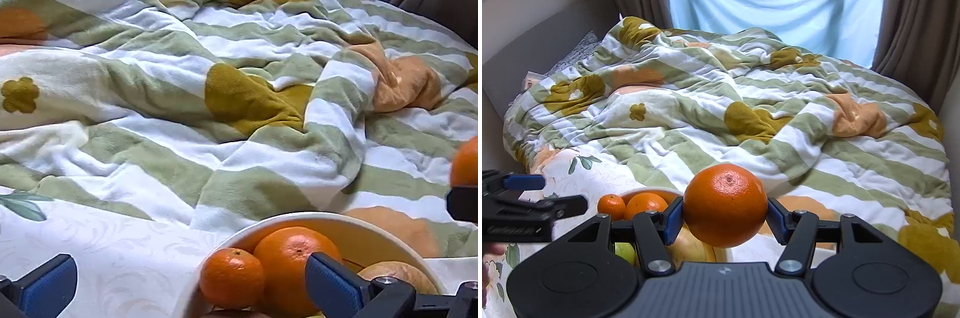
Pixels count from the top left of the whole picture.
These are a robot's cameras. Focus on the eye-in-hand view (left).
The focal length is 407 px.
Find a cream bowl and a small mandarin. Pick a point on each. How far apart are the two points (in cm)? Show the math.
Cream bowl: at (380, 235), depth ≈ 26.0 cm
Small mandarin: at (232, 278), depth ≈ 21.2 cm
Offset in the image plane ≈ 11.1 cm
Depth offset = 26.0 − 21.2 = 4.8 cm
Total distance = √(offset in the image plane² + depth offset²) = √(11.1² + 4.8²) = 12.1 cm
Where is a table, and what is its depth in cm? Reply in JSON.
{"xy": [110, 256], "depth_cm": 27.4}
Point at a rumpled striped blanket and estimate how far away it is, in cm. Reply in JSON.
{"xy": [110, 93], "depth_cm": 62.2}
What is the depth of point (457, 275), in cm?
29.1
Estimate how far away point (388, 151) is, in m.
0.646
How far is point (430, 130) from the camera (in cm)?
68.2
